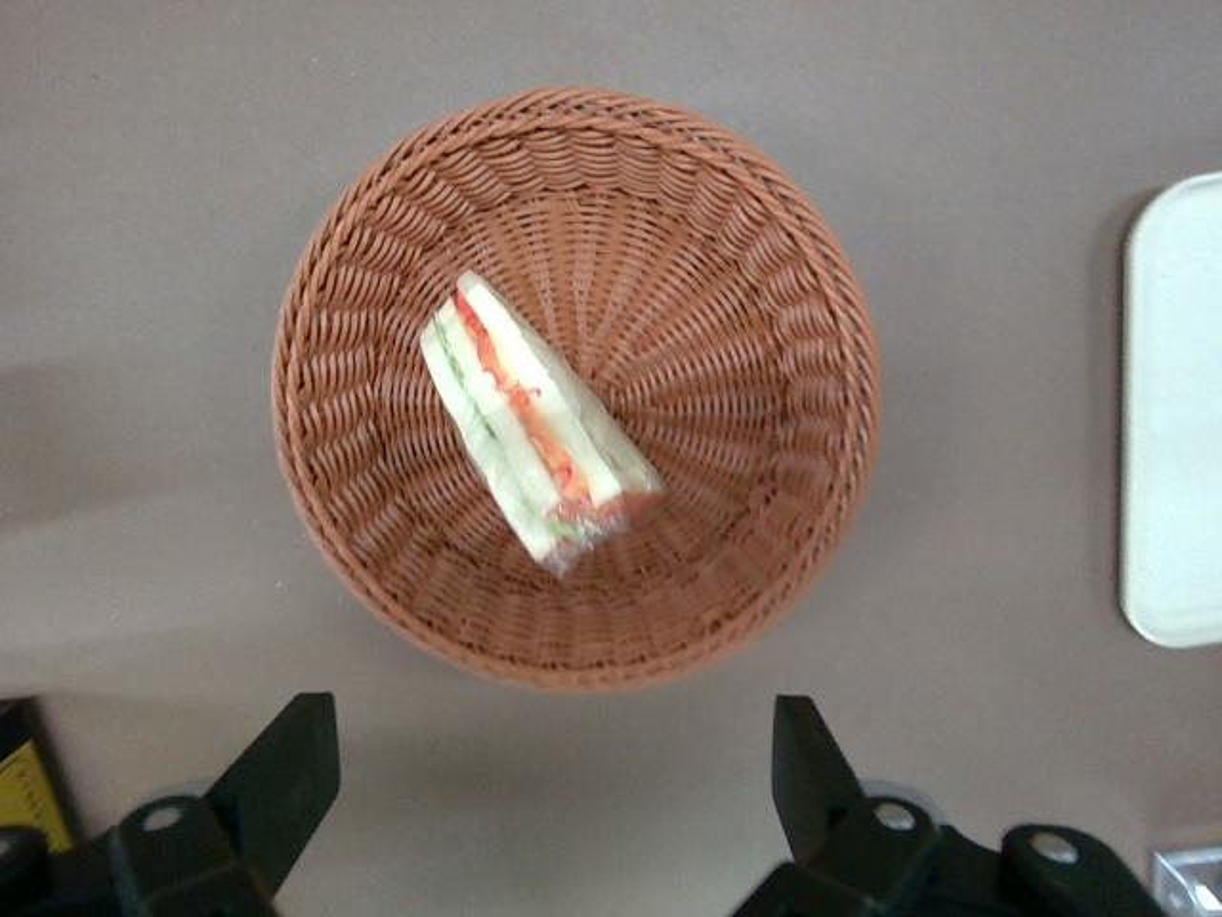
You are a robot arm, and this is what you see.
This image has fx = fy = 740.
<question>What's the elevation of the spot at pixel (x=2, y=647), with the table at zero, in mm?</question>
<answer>0 mm.</answer>
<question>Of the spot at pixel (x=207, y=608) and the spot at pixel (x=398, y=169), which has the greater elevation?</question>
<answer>The spot at pixel (x=398, y=169).</answer>
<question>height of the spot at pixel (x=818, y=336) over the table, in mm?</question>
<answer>39 mm.</answer>
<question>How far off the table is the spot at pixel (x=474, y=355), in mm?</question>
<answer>64 mm.</answer>
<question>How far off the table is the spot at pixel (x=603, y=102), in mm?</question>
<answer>57 mm.</answer>
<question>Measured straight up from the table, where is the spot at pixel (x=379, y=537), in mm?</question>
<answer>35 mm.</answer>
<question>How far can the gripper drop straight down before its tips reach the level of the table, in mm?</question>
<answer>262 mm.</answer>
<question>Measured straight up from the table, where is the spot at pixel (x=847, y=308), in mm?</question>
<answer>57 mm.</answer>
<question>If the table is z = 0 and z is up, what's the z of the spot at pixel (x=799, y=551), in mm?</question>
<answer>52 mm.</answer>
